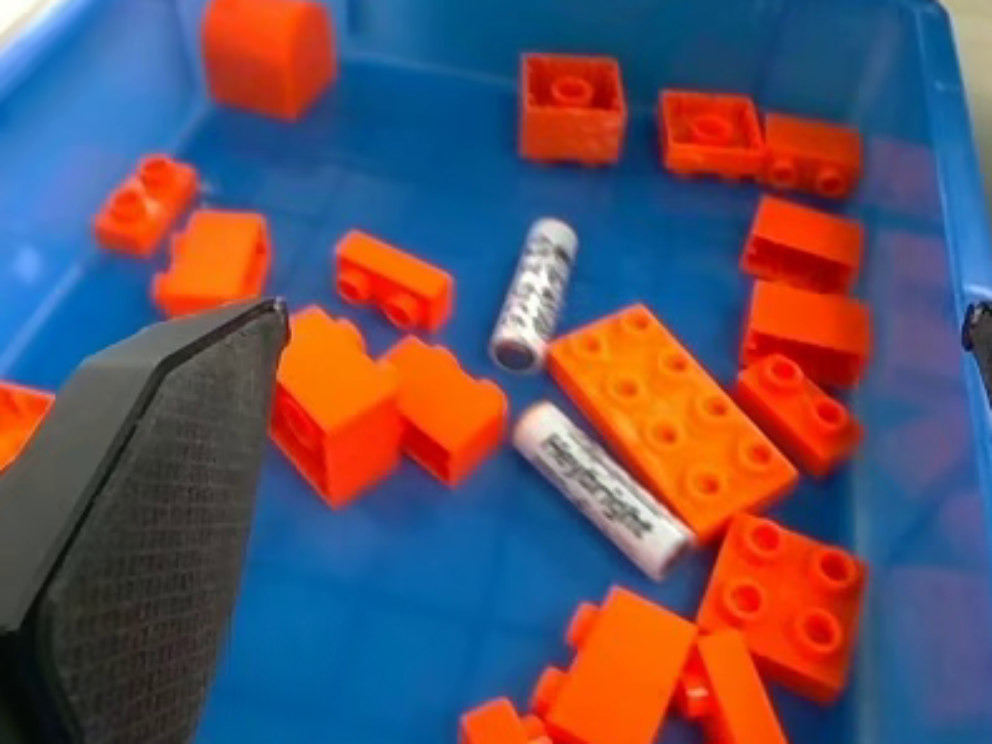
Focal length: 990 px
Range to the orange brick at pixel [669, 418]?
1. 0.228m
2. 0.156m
1. 0.228m
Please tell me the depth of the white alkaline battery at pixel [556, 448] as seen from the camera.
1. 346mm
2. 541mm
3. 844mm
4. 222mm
4. 222mm
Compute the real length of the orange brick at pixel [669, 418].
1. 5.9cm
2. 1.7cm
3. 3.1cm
1. 5.9cm
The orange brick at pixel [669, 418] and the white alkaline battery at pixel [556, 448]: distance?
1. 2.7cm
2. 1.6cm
1. 2.7cm
